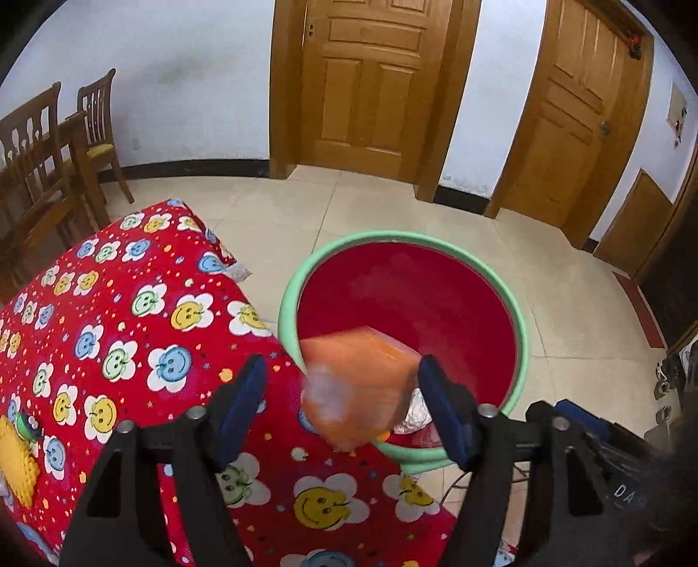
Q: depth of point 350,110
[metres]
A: Approx. 1.333 m.
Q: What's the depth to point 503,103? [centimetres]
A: Approx. 95.4 cm.
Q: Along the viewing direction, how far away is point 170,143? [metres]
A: Approx. 1.315 m.
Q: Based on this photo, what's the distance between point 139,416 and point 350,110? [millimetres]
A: Approx. 1667 mm.
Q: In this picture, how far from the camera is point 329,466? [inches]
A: Approx. 4.8 in.
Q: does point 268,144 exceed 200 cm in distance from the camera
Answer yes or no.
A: No.
